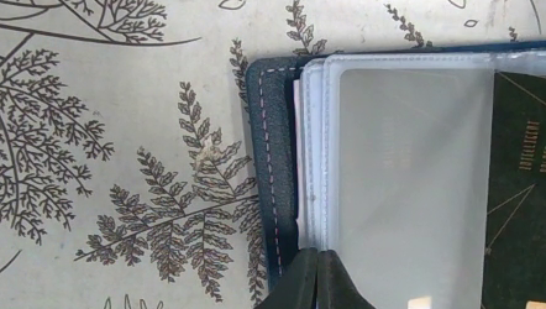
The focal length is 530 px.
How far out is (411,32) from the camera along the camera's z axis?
15.7cm

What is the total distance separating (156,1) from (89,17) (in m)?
0.02

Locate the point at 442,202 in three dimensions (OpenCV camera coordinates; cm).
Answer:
(5.2, 1.4, 15.7)

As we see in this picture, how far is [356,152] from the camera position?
0.15 metres

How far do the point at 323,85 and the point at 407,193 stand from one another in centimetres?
4.1

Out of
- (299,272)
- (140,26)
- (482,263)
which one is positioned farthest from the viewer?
(482,263)

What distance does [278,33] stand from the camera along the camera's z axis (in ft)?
0.49

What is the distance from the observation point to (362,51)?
154mm

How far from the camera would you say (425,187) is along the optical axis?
15.5 cm

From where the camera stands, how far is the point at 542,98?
0.15 meters

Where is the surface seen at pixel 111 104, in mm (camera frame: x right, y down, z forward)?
(-41, -13, 142)

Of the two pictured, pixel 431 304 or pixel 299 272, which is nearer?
pixel 299 272

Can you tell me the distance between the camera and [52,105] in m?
0.14

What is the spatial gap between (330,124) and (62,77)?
0.225 feet

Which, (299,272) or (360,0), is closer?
(299,272)

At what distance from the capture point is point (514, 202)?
15.6 centimetres

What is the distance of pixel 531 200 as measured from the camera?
15.4 cm

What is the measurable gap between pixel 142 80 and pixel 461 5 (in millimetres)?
96

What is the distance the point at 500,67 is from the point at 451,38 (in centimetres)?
1.7

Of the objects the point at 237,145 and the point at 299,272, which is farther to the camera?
the point at 237,145

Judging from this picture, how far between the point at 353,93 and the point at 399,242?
0.05 metres

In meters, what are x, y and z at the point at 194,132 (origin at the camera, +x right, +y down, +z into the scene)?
(-0.021, -0.006, 0.147)

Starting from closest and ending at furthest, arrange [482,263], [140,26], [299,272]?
[299,272], [140,26], [482,263]
